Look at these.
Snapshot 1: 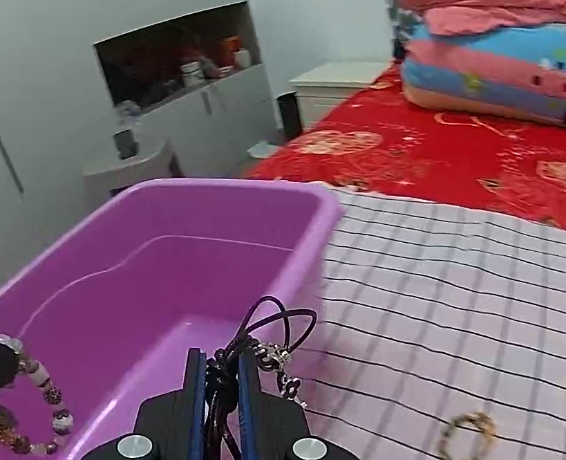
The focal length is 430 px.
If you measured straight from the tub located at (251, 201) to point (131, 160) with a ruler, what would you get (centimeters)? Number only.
104.7

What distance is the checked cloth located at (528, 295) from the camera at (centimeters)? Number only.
47.0

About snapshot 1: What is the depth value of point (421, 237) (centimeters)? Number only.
60.7

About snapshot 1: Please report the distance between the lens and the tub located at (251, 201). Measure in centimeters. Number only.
40.8

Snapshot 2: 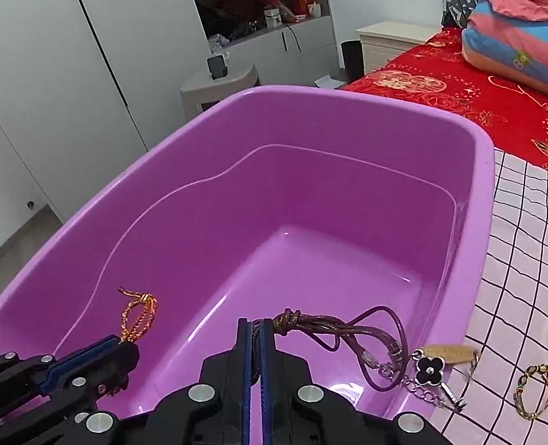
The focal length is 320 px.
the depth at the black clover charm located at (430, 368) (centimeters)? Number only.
9.6

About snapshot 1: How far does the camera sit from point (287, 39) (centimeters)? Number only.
218.0

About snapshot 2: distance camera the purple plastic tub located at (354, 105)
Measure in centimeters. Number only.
26.4

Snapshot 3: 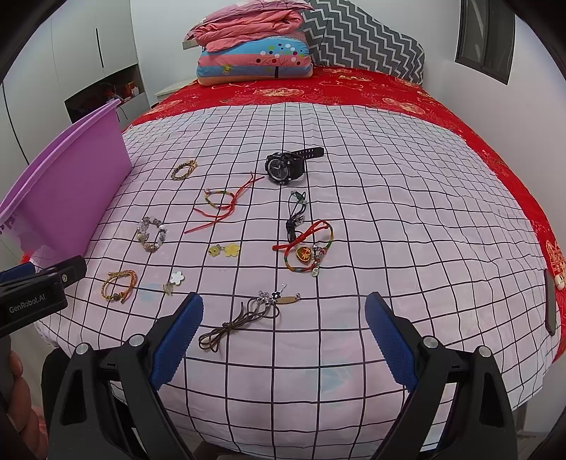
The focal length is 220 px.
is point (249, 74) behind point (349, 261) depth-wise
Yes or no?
Yes.

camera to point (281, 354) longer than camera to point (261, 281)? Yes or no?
No.

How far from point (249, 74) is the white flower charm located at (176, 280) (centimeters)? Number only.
112.8

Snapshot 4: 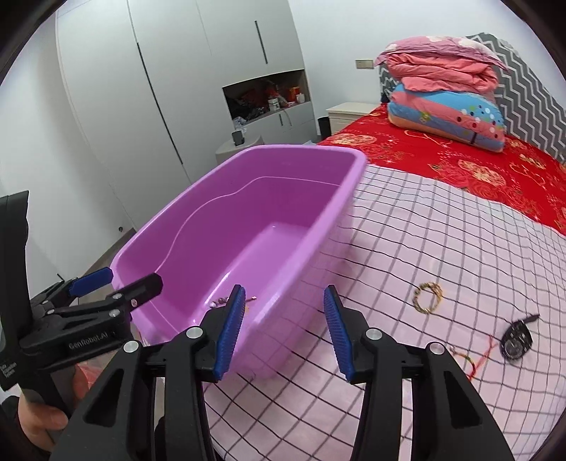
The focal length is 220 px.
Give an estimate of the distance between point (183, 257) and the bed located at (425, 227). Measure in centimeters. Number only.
48.5

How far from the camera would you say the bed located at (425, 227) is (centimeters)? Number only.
40.2

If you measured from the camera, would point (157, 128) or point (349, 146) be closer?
point (349, 146)

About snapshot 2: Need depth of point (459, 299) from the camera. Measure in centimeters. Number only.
11.4

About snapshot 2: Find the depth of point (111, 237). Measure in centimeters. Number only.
23.6

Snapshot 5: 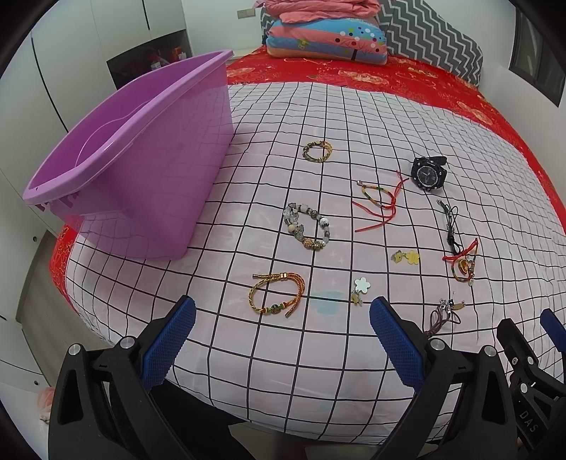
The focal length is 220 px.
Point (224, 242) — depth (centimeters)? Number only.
27.1

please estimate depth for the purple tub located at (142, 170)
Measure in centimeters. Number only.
15.1

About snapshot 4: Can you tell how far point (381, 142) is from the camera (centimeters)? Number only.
77.4

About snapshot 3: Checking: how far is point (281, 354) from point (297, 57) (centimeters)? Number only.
121.6

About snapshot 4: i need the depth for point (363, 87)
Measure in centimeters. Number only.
153.1

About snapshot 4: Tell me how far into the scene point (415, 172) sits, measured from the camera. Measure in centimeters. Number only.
56.9

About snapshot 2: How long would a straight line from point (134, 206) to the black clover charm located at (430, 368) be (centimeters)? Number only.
23.9

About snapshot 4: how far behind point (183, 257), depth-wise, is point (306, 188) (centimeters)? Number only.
6.1

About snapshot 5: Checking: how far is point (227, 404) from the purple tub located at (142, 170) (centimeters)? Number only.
25.6

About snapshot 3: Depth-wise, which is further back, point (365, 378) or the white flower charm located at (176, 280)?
white flower charm located at (176, 280)

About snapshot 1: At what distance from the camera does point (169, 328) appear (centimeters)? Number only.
50.6

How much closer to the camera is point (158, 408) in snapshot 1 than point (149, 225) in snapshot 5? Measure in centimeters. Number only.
10.5

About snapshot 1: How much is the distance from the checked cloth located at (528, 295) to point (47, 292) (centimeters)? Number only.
54.9

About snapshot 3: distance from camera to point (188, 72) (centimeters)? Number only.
150.2

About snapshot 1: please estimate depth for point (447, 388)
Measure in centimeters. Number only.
38.2

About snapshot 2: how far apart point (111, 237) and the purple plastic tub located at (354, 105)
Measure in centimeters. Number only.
23.5

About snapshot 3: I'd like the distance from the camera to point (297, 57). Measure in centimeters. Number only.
81.1

